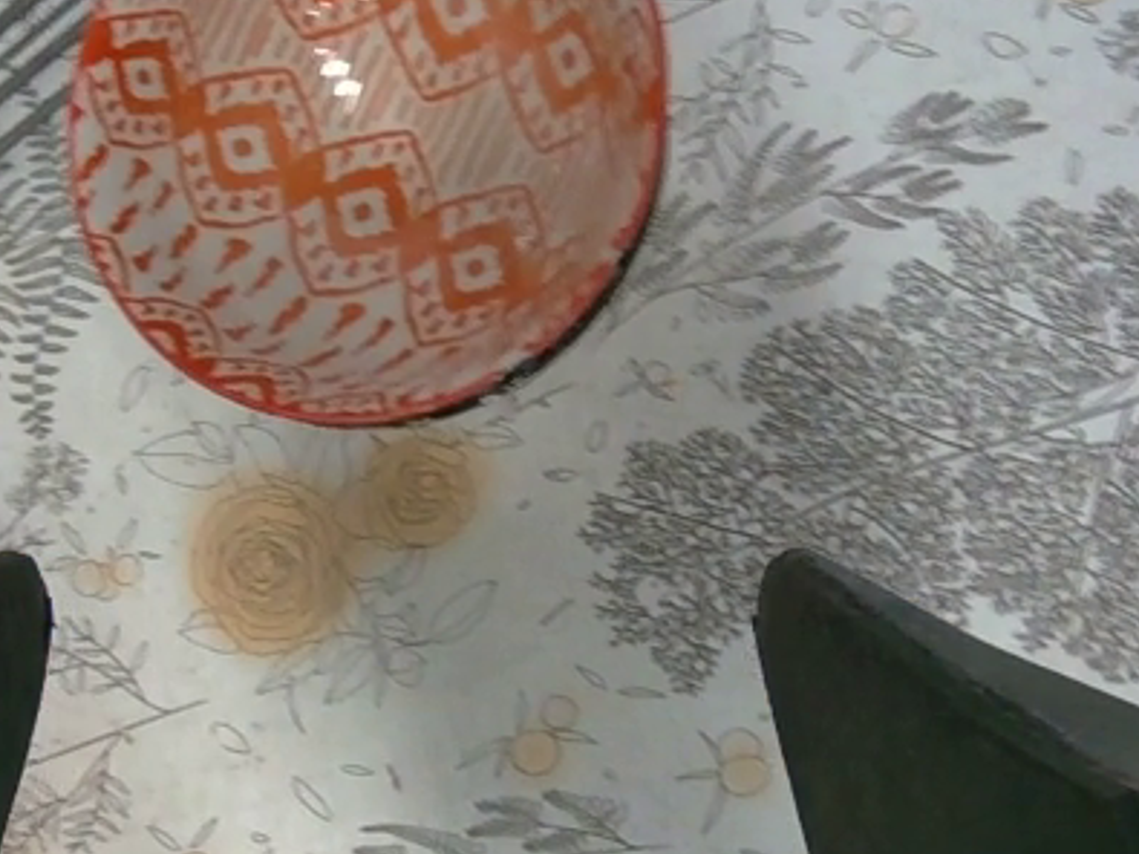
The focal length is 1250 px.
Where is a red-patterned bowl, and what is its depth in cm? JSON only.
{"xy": [361, 111], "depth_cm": 28.2}
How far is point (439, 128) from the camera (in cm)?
27.8
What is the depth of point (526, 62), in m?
0.267
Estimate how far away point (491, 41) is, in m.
0.270
